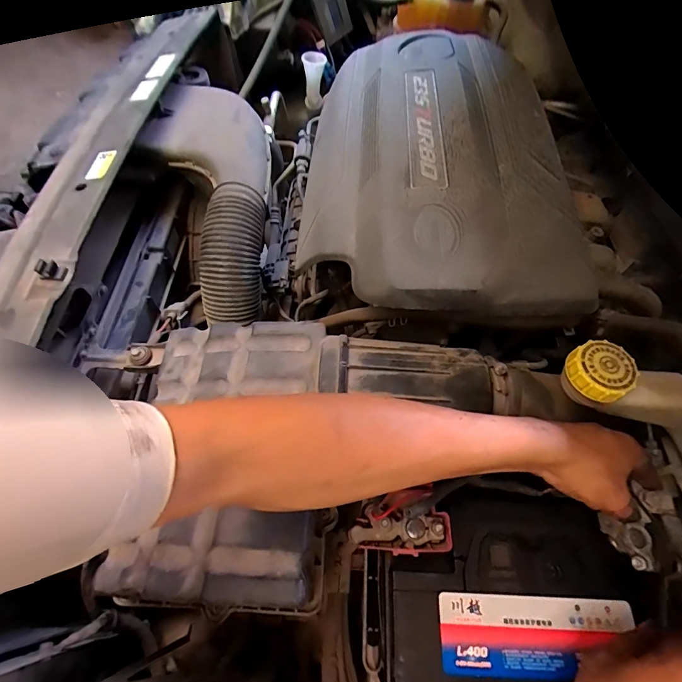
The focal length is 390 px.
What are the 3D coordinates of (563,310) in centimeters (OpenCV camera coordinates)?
(22.7, -3.1, 39.5)

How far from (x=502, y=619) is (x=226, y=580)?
0.705 ft

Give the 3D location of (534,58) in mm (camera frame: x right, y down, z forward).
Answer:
(392, -574, 786)

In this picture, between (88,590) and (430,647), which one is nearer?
(430,647)

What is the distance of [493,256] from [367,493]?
0.278 m

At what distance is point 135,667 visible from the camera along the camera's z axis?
39.6 centimetres

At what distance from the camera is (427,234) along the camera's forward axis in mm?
415

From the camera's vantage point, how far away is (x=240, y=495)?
20.6cm

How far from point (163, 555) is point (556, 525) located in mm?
332

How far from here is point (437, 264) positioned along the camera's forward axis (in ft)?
1.303

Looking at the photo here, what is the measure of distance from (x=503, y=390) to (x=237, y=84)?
0.766 metres

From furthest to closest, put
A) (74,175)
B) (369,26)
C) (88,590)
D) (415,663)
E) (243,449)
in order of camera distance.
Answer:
1. (369,26)
2. (74,175)
3. (88,590)
4. (415,663)
5. (243,449)

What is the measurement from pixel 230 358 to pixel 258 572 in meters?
0.199

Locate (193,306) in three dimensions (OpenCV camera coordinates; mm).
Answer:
(-267, -63, 701)

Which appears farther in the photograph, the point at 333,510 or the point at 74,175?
the point at 74,175

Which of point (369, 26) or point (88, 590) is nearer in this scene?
point (88, 590)

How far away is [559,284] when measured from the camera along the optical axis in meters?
0.392

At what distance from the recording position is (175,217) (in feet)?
2.012

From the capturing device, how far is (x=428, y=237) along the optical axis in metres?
0.413

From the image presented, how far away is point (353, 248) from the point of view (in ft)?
1.436

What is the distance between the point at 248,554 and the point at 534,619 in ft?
0.748

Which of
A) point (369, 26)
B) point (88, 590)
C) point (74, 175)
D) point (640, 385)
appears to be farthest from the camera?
point (369, 26)

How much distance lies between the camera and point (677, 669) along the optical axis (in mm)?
221
